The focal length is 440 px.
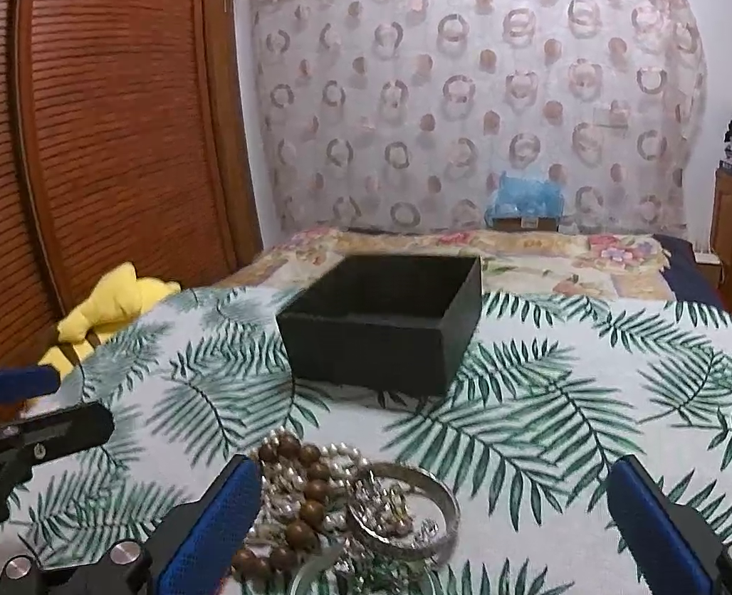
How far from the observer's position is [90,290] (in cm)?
97.5

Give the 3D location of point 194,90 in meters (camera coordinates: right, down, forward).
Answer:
(-0.593, -0.692, 1.275)

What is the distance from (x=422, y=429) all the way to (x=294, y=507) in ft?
0.32

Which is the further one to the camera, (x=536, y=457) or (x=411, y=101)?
(x=411, y=101)

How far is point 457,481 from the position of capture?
0.732 ft

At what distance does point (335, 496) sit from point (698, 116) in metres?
2.26

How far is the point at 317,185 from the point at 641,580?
238.9cm

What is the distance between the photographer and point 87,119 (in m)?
0.91

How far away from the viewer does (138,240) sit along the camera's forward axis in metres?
1.13

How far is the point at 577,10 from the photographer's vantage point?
5.115ft

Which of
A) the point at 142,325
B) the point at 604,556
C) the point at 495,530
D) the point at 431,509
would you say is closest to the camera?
the point at 604,556

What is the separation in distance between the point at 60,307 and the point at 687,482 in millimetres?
1181

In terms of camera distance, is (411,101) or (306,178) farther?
(306,178)

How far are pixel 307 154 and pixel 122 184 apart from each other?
54.53 inches

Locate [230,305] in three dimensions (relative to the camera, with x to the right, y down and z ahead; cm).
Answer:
(-16.2, 0.7, 50.6)

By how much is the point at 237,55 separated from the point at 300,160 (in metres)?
0.78

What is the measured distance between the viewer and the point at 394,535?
0.20 meters

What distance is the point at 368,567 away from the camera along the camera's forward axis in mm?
174

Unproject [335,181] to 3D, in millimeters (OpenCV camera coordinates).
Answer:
(-178, -629, 2324)

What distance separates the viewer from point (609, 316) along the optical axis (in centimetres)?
34.9

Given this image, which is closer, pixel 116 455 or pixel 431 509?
pixel 431 509

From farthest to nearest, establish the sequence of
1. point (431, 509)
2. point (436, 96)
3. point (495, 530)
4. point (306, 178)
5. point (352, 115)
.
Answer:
point (306, 178)
point (352, 115)
point (436, 96)
point (431, 509)
point (495, 530)

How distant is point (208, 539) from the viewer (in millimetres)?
81
